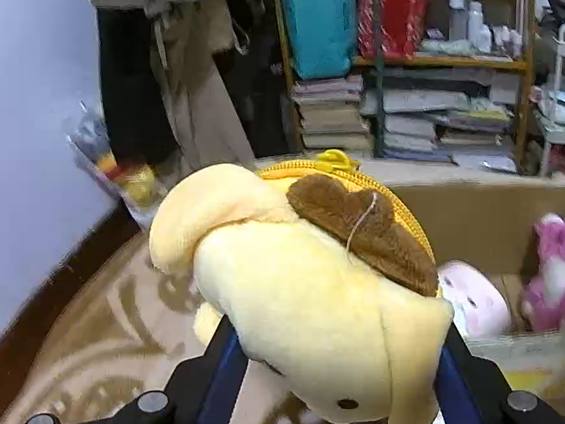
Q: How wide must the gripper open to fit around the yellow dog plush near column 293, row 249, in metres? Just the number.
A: 0.055
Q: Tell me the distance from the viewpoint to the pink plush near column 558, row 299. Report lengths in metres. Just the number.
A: 0.273
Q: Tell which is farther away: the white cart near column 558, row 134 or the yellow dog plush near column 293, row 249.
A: white cart
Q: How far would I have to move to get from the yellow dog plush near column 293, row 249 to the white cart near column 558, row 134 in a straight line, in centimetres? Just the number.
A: 99.3
